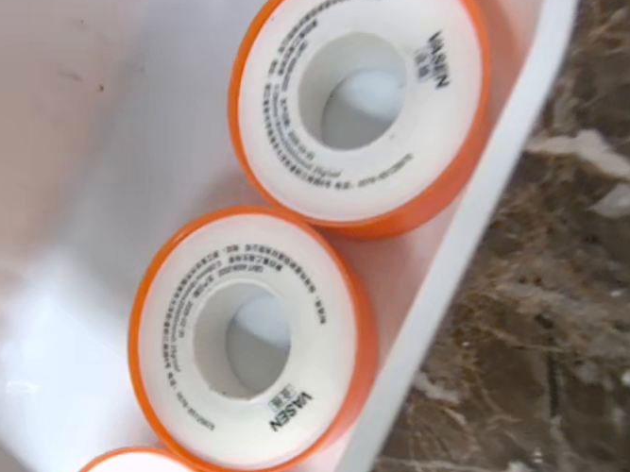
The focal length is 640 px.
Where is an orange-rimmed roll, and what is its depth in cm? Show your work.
Location: (360, 73)
Edges: (229, 91), (488, 91)
Apparent size = 488 - 229 = 259 px
Actual size: about 7.1 cm
Depth = focal length * actual size / apparent size = 640 * 7.1 / 259 = 17.5 cm
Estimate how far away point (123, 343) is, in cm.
22.1
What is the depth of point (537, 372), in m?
0.17
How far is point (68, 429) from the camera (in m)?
0.23
